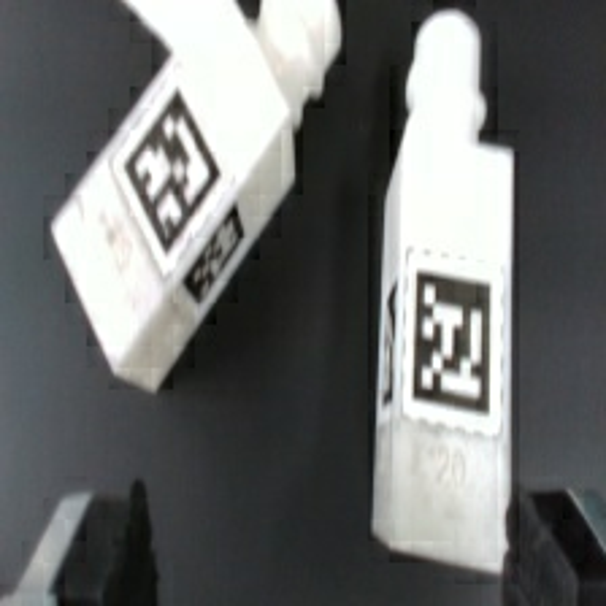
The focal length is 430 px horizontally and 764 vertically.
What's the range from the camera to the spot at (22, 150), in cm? Along the camera's viewing axis, the spot at (22, 150) is 15.3 centimetres out.
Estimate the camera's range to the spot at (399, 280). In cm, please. The scene depth at the spot at (399, 280) is 11.6 centimetres.
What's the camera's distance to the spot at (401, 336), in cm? The z-distance from the camera to the spot at (401, 336) is 11.4 centimetres.
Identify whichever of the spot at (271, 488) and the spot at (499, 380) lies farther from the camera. Between the spot at (271, 488) and the spot at (499, 380), the object deeper in the scene is the spot at (271, 488).
